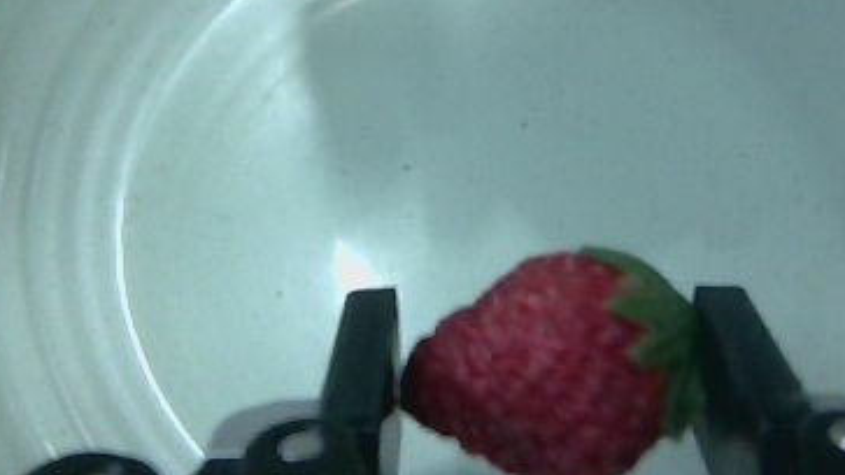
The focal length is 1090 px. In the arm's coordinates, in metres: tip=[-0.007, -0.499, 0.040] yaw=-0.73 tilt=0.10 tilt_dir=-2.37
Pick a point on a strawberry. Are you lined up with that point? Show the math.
Strawberry: at (564, 371)
Spot straight below the gripper: (551, 346)
Error right in the picture: about 0.001 m
Error up in the picture: about 0.011 m, after correcting for the viewing angle (in raw pixels, the point is below the landing spot)
Picture right, in the arm's axes = (cos(yaw), sin(yaw)) = (cos(-0.73), sin(-0.73)) = (0.745, -0.667)
Picture up, in the arm's axes = (-sin(yaw), cos(yaw)) = (0.667, 0.745)
Move = error right * picture right + error up * picture up = 0.001 * (0.745, -0.667) + 0.011 * (0.667, 0.745) = (0.008, 0.008) m
Goal = tip + move = (-0.007, -0.499) + (0.008, 0.008) = (0.001, -0.491) m
Length of the move = sqrt(0.008^2 + 0.008^2) = 0.011 m
Lined up (within 0.02 m)? 0.011 < 0.02, so yes
